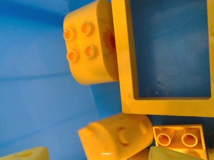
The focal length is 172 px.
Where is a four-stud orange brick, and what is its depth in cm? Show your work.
Location: (87, 44)
Edges: (85, 5), (94, 83)
Span in pixels = √((94 − 85)² + (83 − 5)²) = 79 px
Real span ≈ 5.8 cm
Distance from the camera = focal length × real span ÷ span in pixels = 172 × 5.8 ÷ 79 = 12.6 cm
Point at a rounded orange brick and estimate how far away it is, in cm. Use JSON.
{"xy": [113, 139], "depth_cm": 11.0}
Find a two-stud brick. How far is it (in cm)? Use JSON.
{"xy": [179, 139], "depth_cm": 11.5}
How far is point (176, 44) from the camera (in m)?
0.122
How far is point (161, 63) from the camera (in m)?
0.130
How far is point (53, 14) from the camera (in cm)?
14.6
